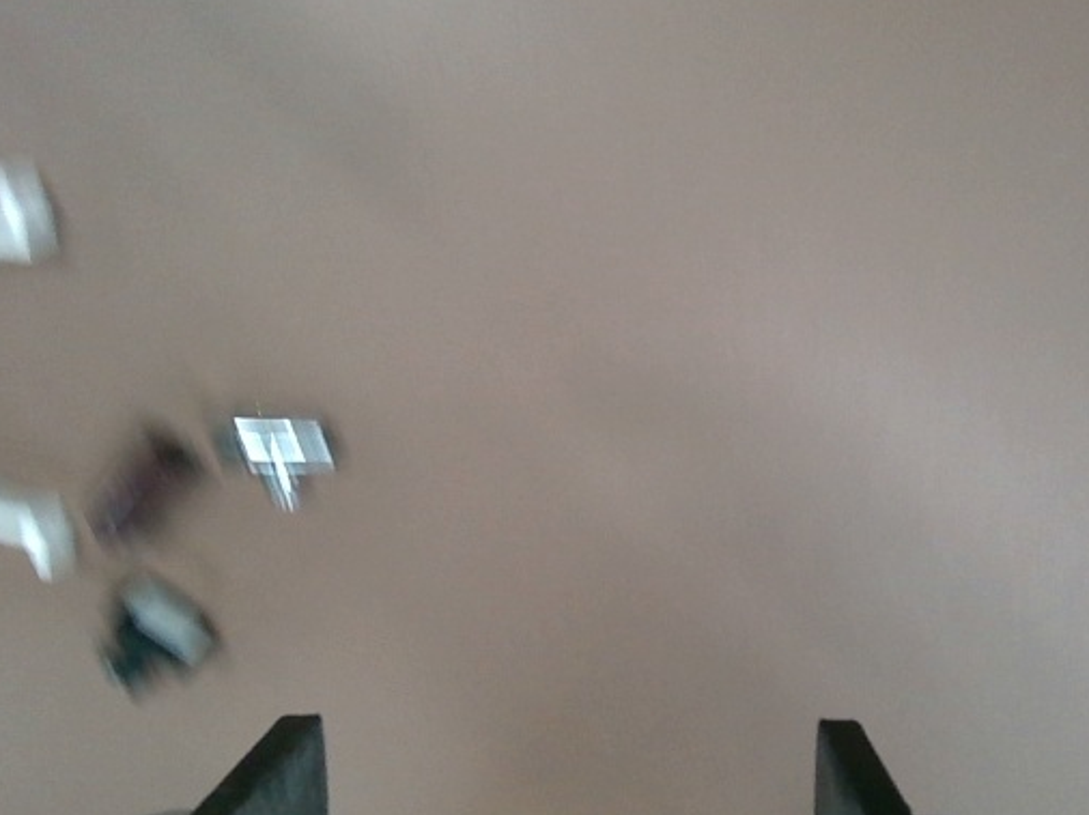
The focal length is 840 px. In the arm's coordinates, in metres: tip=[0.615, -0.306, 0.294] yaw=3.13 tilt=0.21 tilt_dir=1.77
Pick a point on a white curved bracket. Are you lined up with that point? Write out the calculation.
White curved bracket: pixel (5, 224)
Going straight down, the gripper lands at: (576, 402)
Error right in the image: about -0.270 m
Error up in the image: about 0.100 m
Image right, in the arm's axes = (cos(yaw), sin(yaw)) = (cos(3.13), sin(3.13)) = (-1.000, 0.012)
Image up, in the arm's axes = (-sin(yaw), cos(yaw)) = (-0.012, -1.000)
Move = error right * image right + error up * image up = -0.270 * (-1.000, 0.012) + 0.100 * (-0.012, -1.000) = (0.269, -0.103) m
Goal = tip + move = (0.615, -0.306) + (0.269, -0.103) = (0.884, -0.409) m
Distance to move = sqrt(0.269^2 + (-0.103)^2) = 0.288 m
Lined up (within 0.02 m)? 0.288 >= 0.02, so no
